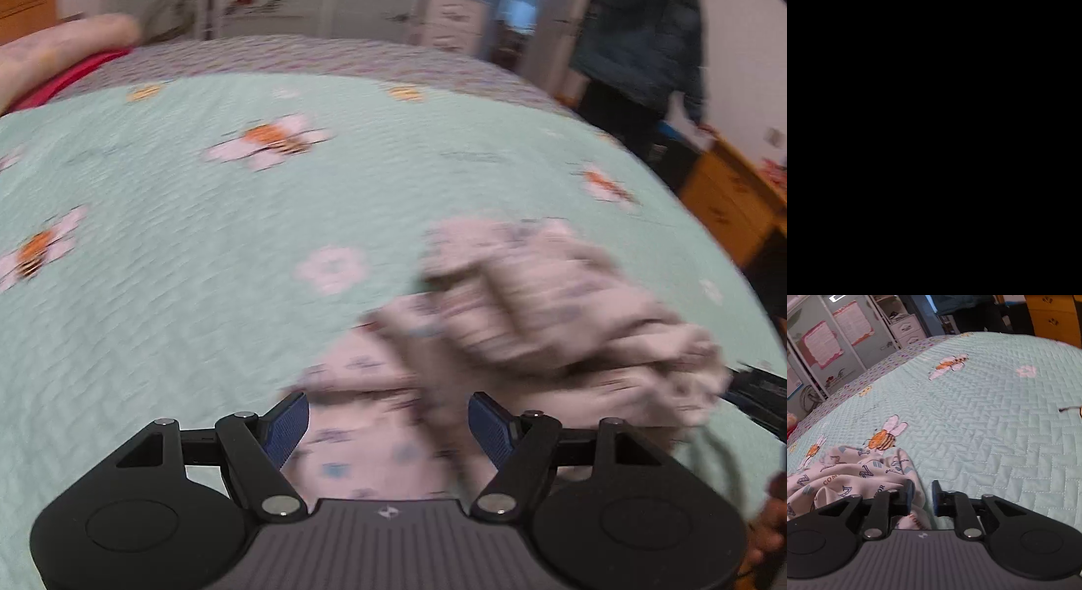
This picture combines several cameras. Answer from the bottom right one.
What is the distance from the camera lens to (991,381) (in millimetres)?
317

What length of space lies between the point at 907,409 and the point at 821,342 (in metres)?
2.425

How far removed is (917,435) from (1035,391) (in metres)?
0.219

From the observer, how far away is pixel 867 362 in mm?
2130

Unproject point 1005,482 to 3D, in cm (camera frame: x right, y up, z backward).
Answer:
(7.3, -4.1, -16.0)

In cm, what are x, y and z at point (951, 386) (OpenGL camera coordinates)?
(4.1, 13.1, -37.6)

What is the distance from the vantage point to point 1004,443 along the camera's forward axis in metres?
0.198

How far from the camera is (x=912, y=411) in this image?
1.184 ft

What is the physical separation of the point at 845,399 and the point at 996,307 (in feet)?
3.889

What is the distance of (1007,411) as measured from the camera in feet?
0.773

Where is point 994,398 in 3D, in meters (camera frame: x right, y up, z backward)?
(0.105, 0.077, -0.274)

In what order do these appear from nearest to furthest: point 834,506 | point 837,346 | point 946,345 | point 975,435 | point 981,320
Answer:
point 834,506 → point 975,435 → point 946,345 → point 981,320 → point 837,346

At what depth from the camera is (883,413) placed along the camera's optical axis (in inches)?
16.87

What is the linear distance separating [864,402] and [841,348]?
6.587ft

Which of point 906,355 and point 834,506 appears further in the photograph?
point 906,355

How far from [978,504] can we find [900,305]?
3.086 metres

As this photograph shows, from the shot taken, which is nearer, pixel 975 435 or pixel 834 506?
pixel 834 506

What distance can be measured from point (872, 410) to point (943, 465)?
35.8cm

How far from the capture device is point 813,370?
6.111 feet

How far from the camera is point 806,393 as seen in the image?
198.9cm

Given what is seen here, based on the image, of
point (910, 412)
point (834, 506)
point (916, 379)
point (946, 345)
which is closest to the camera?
point (834, 506)

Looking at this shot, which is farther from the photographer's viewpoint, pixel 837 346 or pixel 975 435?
pixel 837 346

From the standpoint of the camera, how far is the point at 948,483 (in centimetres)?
19.0
